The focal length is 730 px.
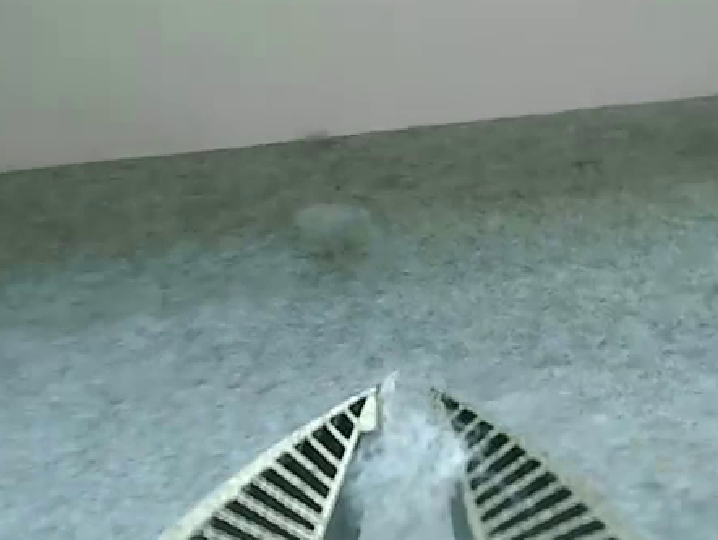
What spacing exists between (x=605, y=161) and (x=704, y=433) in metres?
0.199

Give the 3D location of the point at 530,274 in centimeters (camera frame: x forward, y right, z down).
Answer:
(33.6, 8.0, 0.2)

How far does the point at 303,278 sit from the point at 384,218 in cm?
6.1

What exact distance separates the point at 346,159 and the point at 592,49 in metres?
0.163

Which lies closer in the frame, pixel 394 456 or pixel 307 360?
pixel 394 456

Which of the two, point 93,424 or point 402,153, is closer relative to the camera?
point 93,424

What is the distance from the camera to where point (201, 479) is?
27.2 cm

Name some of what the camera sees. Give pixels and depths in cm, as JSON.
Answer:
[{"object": "pale wall", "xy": [391, 15], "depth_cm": 42.7}]

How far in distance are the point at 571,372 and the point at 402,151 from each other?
0.207m

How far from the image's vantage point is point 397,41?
0.435 m

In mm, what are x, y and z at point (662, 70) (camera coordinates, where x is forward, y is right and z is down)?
(443, 187, -124)

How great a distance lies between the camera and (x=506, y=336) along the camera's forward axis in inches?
12.04

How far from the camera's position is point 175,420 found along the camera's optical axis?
29.8cm

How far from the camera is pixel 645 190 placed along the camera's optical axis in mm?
379

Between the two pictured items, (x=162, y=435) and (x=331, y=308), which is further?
(x=331, y=308)

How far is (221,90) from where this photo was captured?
0.456 m

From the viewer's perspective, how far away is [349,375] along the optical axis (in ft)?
0.991

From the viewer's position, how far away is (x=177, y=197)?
438 mm
